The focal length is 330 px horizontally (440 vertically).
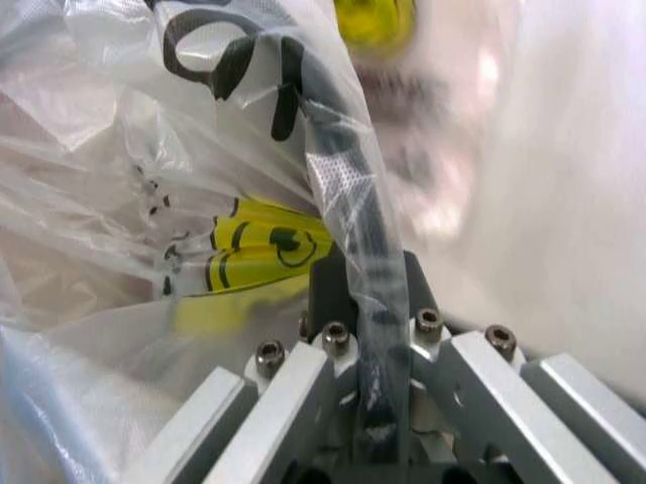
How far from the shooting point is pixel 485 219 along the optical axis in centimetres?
43.6

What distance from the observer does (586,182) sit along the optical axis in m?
0.37

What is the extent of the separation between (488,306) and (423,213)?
18.8cm

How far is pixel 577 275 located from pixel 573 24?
0.761 feet

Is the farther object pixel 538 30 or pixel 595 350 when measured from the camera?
pixel 595 350

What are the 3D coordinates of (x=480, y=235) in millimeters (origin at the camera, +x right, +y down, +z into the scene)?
(220, -8, 448)

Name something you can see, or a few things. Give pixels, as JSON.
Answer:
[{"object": "garbage bag", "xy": [152, 203]}]

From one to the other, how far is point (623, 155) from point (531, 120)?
94mm

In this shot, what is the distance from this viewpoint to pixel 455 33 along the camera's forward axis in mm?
318

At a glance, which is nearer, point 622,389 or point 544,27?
point 544,27

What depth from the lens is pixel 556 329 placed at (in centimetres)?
46.2

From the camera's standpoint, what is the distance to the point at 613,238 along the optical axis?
384 mm

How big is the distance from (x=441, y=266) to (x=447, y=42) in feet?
0.82

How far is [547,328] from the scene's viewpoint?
0.47m

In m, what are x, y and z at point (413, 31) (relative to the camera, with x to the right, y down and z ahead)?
(0.099, -0.170, 0.349)

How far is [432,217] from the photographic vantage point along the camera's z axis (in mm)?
385

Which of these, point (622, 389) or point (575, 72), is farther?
point (622, 389)

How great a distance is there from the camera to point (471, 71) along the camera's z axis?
12.50 inches
